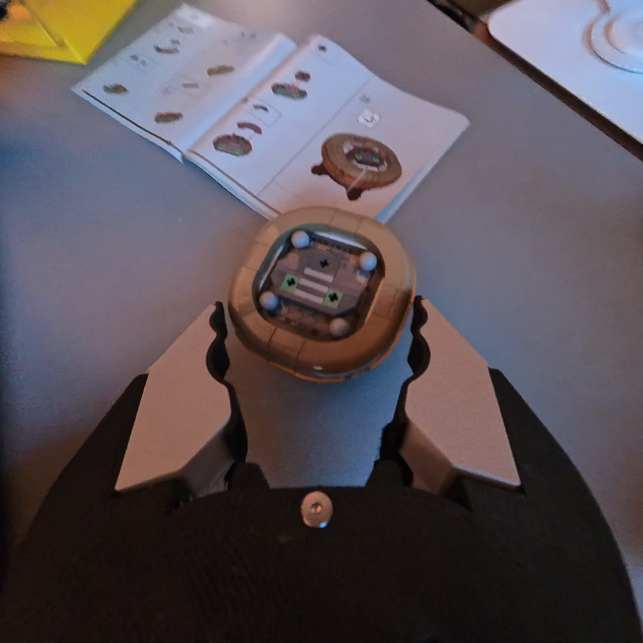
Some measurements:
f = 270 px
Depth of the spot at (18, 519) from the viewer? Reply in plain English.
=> The spot at (18, 519) sits 167mm from the camera.
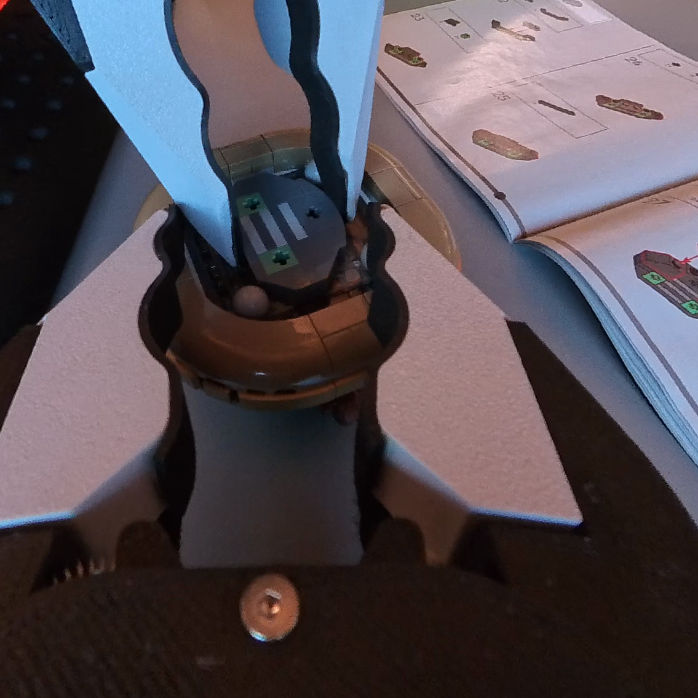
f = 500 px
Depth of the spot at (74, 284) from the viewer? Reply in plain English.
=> The spot at (74, 284) sits 187mm from the camera.
